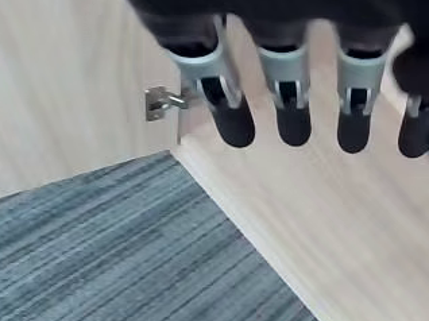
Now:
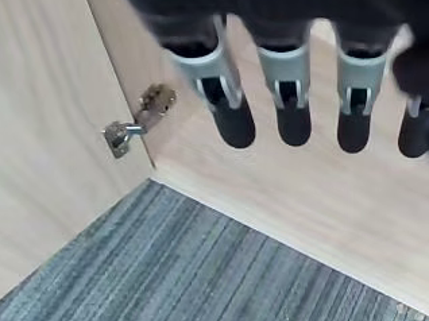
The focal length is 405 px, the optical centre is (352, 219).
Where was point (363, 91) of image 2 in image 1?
on the gripper
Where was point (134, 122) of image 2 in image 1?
[179, 94]
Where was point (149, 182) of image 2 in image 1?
[166, 154]
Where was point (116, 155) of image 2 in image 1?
[148, 118]
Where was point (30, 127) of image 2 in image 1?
[80, 58]
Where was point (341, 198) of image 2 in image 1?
[341, 242]
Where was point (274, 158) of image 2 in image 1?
[293, 179]
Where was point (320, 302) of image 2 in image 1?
out of view
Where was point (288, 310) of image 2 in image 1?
out of view
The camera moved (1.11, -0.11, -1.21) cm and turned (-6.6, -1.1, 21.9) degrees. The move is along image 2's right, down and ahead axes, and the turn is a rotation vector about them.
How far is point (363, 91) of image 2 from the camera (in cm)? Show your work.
Same point in image 1: it moves with the camera, so can't triangulate
Estimated depth ~ 12.4 cm
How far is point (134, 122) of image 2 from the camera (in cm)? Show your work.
Same point in image 1: (179, 94)
Lens distortion: small
With the camera's turn undone = (179, 94) rotated by (6.6, 1.1, -21.9) degrees = (139, 119)
Disparity in x = 139 - 134 = 5 px, too small to triangulate
Estimated depth ~ 45.4 cm
